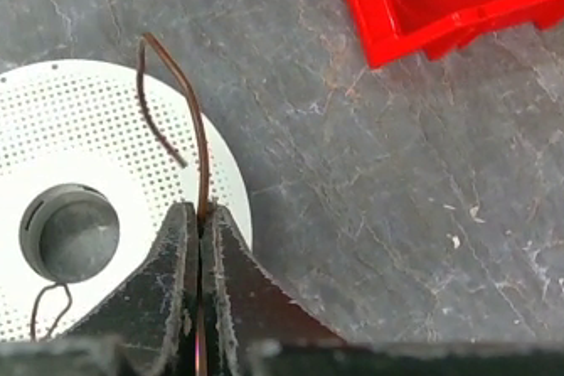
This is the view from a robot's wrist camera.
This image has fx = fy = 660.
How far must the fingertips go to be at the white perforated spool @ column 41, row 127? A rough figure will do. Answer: I estimate 24 cm.
